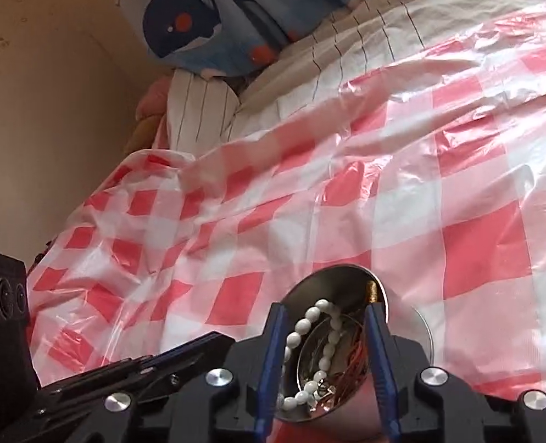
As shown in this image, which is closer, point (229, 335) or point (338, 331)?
point (338, 331)

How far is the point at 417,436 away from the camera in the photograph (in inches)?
2.37

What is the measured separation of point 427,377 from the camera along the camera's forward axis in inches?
2.83

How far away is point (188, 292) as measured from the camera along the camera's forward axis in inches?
14.81

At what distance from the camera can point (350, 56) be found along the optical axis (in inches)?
22.82

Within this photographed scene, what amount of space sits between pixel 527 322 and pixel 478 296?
3.6cm

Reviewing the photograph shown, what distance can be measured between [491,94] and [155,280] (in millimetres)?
522

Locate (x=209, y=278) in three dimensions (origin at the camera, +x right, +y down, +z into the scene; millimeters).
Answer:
(-72, 63, 369)

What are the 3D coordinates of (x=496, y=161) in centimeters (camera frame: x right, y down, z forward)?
(15.9, -4.6, 20.3)

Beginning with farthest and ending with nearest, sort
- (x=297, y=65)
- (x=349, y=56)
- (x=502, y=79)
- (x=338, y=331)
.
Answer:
(x=297, y=65) → (x=349, y=56) → (x=502, y=79) → (x=338, y=331)

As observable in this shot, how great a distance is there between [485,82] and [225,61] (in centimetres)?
70.5

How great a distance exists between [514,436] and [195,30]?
1.02m

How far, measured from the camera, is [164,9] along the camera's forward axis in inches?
31.44

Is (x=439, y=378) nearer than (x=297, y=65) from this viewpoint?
Yes

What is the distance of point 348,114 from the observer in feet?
1.36

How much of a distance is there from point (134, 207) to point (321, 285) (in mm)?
497

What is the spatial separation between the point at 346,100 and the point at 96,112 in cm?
99.4

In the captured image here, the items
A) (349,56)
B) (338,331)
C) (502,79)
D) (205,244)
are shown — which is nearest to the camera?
(338,331)

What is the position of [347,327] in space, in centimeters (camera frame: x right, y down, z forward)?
(4.5, 6.5, 19.5)

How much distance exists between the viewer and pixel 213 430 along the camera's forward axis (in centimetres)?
6.4

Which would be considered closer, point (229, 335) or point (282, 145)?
point (229, 335)

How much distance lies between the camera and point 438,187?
0.762ft

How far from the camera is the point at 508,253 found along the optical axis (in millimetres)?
155
